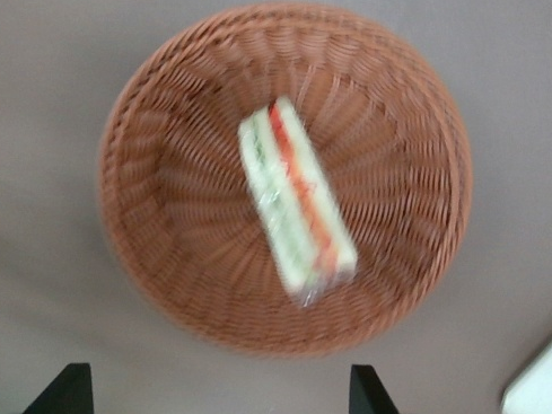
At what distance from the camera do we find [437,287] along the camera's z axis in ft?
1.403

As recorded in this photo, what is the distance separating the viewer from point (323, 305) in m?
0.416

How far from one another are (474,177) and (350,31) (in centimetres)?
17.5

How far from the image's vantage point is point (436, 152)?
0.346 meters

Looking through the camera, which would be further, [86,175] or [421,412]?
[421,412]

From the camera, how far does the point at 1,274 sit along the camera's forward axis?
17.79 inches

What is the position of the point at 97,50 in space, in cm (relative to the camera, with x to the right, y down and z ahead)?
(-14.9, -13.1, 36.6)

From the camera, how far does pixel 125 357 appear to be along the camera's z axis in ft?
1.582

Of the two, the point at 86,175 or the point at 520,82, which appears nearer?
the point at 520,82

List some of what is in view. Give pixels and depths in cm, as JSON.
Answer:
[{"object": "basket", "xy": [174, 280], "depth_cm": 39.7}]

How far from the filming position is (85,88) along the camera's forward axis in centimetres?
37.8

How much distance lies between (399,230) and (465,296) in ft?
0.342

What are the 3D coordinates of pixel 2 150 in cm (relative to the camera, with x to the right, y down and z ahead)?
(-25.7, -5.3, 40.2)

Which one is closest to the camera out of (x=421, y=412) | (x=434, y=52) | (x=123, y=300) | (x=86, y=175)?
(x=434, y=52)

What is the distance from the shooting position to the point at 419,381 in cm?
47.0

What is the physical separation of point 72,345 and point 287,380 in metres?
0.247

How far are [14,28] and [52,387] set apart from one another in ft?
1.149

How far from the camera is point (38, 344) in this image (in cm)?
48.3
